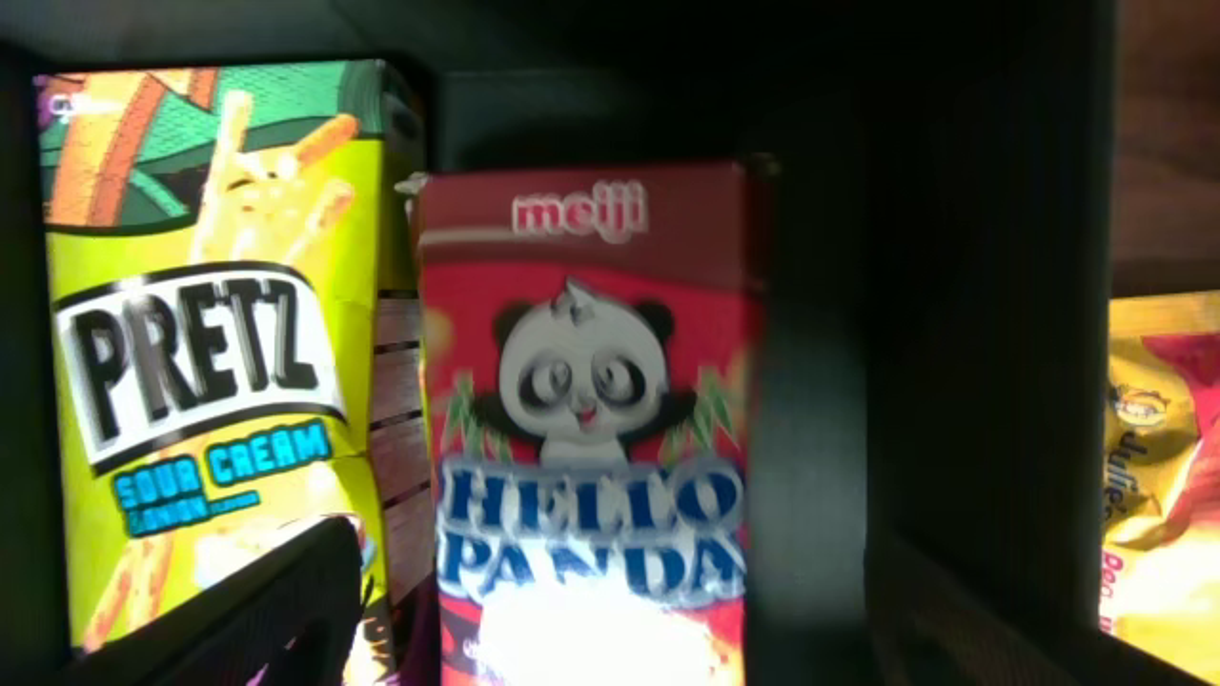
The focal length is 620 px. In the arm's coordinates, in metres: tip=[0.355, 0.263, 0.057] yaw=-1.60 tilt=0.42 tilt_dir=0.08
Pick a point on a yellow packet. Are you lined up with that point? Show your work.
Yellow packet: pixel (1163, 408)
Where the gripper would land: (608, 534)
Gap right in the picture ≈ 0.122 m
Gap up in the picture ≈ 0.020 m
Picture right, in the arm's axes = (cos(yaw), sin(yaw)) = (cos(-1.60), sin(-1.60)) = (-0.029, -1.000)
Picture up, in the arm's axes = (-sin(yaw), cos(yaw)) = (1.000, -0.029)
Move = gap right × picture right + gap up × picture up = 0.122 × (-0.029, -1.000) + 0.020 × (1.000, -0.029) = (0.016, -0.123) m
Goal = tip + move = (0.355, 0.263) + (0.016, -0.123) = (0.371, 0.140) m
Length of the move = √(0.016² + (-0.123)²) = 0.124 m
Lined up (within 0.02 m)? 0.124 ≥ 0.02, so no
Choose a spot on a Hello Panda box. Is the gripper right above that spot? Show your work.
Hello Panda box: pixel (591, 282)
Where the gripper would land: (608, 534)
Gap right in the picture ≈ -0.003 m
Gap up in the picture ≈ 0.045 m
Picture right, in the arm's axes = (cos(yaw), sin(yaw)) = (cos(-1.60), sin(-1.60)) = (-0.029, -1.000)
Picture up, in the arm's axes = (-sin(yaw), cos(yaw)) = (1.000, -0.029)
Move = gap right × picture right + gap up × picture up = -0.003 × (-0.029, -1.000) + 0.045 × (1.000, -0.029) = (0.045, 0.002) m
Goal = tip + move = (0.355, 0.263) + (0.045, 0.002) = (0.400, 0.265) m
Length of the move = √(0.045² + 0.002²) = 0.045 m
Lined up (within 0.02 m)? 0.045 ≥ 0.02, so no
